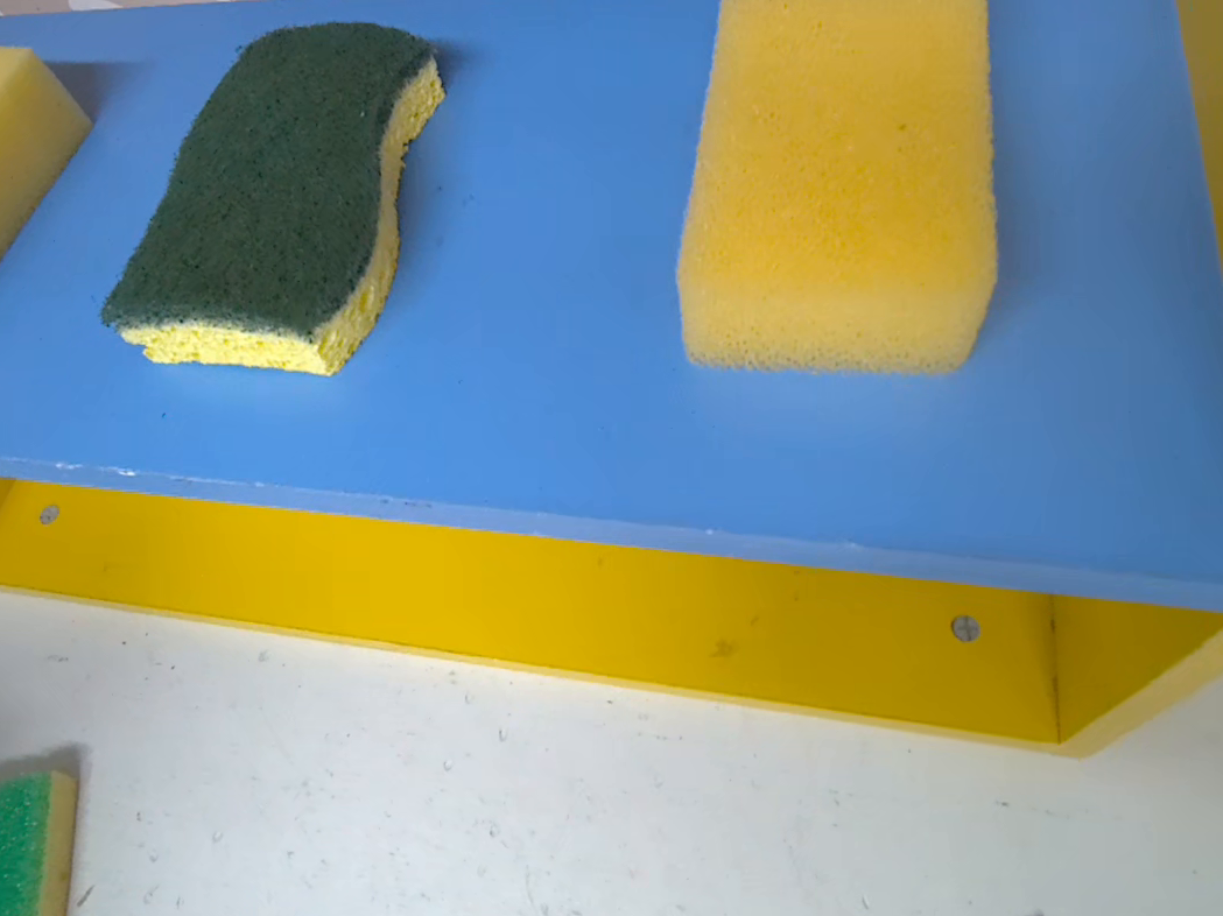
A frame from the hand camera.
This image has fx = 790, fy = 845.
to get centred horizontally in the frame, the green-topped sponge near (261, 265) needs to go right.
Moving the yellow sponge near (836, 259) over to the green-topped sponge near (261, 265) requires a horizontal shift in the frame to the left.
